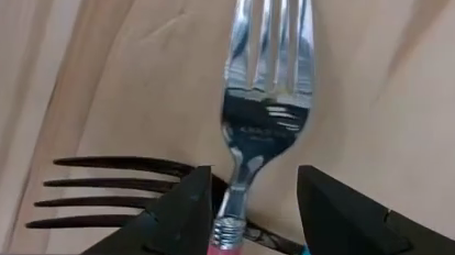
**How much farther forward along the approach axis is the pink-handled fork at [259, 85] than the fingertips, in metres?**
The pink-handled fork at [259, 85] is 0.007 metres ahead.

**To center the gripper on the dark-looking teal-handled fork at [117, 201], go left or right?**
Left, that's it.

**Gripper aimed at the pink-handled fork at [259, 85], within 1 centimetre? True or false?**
False

